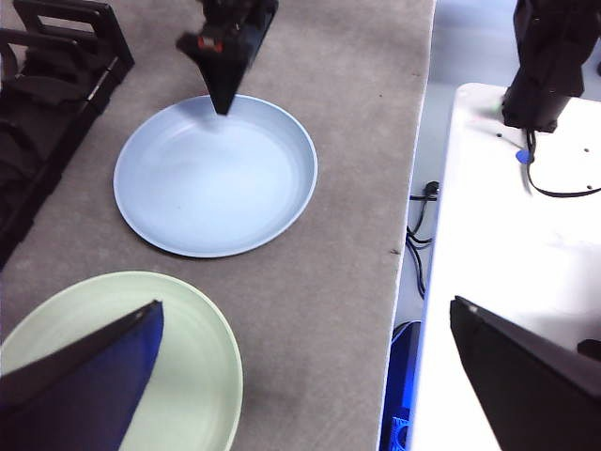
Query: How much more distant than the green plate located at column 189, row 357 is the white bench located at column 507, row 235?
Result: 6.3 centimeters farther.
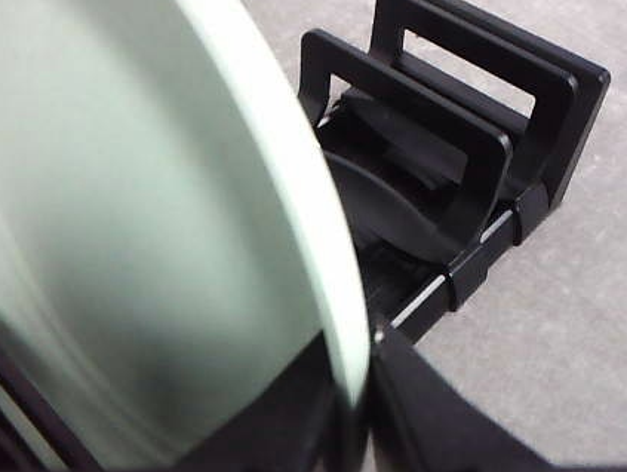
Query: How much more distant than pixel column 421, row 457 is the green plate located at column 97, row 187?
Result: 8.0 centimeters farther.
